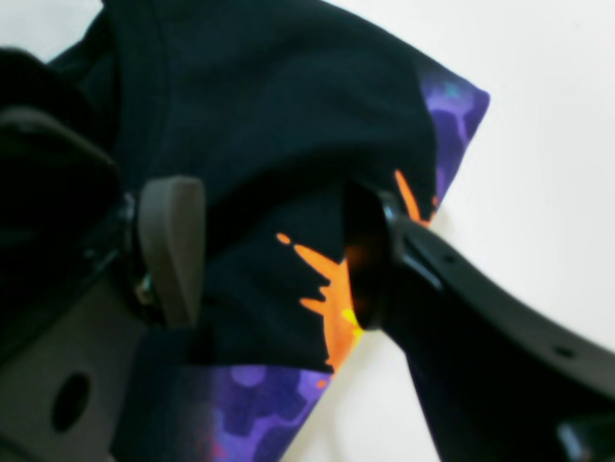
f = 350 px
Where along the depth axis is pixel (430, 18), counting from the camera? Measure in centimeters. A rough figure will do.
The depth is 26 cm.

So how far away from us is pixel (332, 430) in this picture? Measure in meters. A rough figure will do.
Pixel (332, 430) sits about 0.17 m away.

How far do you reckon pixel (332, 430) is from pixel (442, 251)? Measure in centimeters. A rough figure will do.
About 13 cm apart.

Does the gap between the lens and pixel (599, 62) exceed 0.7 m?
no

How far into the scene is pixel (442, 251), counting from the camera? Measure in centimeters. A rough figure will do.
Roughly 8 cm from the viewpoint.

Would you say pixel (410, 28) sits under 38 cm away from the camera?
yes

